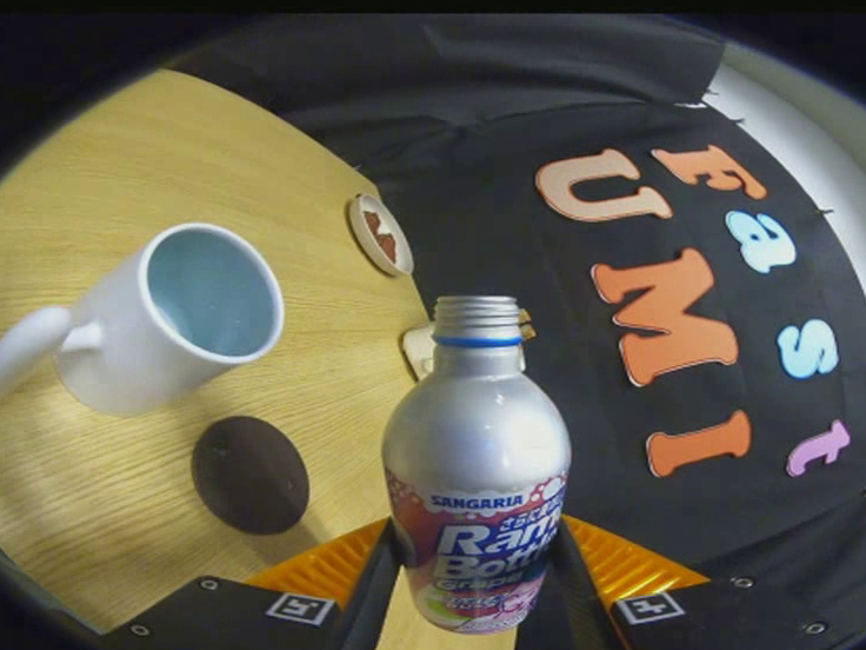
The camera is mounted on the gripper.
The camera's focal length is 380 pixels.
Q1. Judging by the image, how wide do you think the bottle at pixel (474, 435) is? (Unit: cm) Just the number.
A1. 6.0

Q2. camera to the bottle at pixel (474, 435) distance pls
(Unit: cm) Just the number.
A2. 10.8

